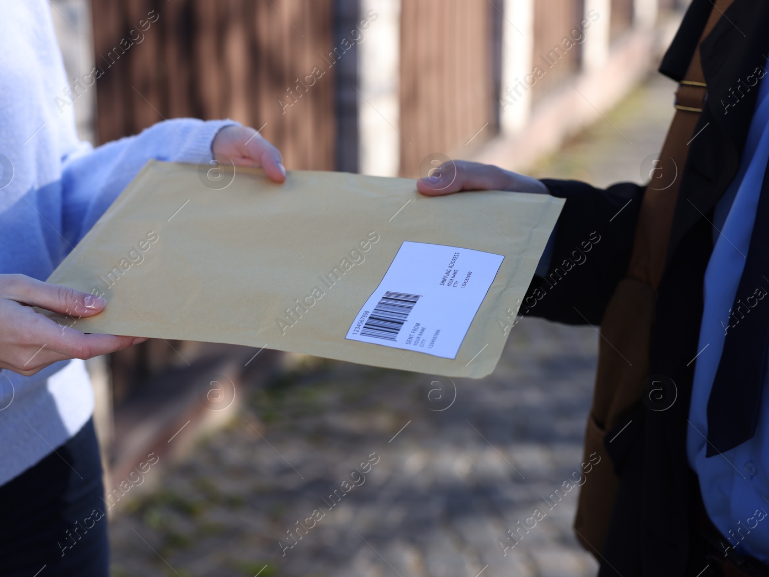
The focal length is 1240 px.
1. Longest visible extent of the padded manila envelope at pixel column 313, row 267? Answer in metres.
0.320 m
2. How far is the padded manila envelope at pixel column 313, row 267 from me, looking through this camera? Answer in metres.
0.851 m
